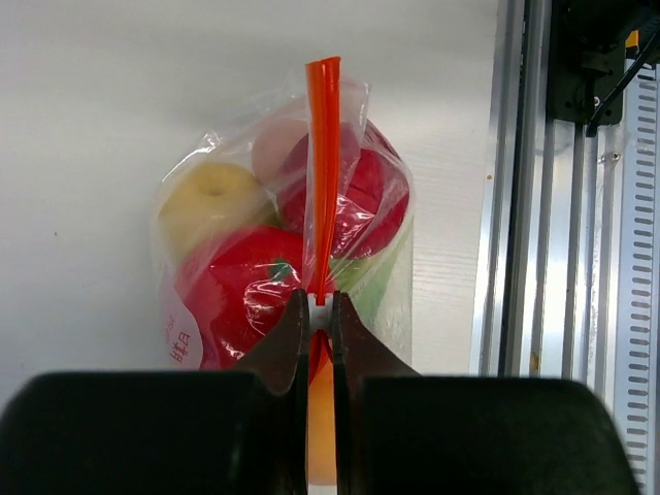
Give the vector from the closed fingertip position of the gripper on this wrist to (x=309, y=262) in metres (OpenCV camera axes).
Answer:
(-0.006, -0.015, 0.004)

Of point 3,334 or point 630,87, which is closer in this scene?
point 3,334

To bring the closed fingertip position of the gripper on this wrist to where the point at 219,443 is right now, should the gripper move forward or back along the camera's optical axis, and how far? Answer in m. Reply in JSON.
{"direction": "back", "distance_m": 0.113}

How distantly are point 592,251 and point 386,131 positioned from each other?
217 mm

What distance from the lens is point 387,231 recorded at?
0.583ft

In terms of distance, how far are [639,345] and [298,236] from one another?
35.7cm

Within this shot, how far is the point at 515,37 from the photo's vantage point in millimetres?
386

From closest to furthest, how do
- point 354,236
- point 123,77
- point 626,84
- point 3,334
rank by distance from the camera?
point 354,236, point 3,334, point 123,77, point 626,84

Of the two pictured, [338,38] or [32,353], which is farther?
[338,38]

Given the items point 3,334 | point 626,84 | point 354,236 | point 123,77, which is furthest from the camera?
point 626,84

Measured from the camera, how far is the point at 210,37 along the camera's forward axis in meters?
0.35

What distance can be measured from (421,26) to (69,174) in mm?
333

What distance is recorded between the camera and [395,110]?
358mm

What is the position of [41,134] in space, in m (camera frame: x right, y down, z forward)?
(-0.235, -0.095, 0.323)

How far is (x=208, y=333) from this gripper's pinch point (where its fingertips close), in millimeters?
46

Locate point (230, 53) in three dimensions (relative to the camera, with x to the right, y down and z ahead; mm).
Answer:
(-88, -172, 347)

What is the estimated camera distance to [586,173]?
14.63 inches

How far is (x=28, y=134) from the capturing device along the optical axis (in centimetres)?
32.2

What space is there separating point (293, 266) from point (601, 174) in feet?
1.15

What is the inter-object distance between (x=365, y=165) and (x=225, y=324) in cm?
9.1

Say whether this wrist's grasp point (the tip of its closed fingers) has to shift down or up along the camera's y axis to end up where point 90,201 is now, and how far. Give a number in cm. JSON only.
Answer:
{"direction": "up", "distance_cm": 5.9}

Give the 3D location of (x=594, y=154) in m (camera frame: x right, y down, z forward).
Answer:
(0.248, -0.091, 0.374)

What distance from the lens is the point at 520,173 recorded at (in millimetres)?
369

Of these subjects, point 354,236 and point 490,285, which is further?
point 490,285

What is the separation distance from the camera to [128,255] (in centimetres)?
32.0

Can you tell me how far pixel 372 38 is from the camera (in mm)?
363
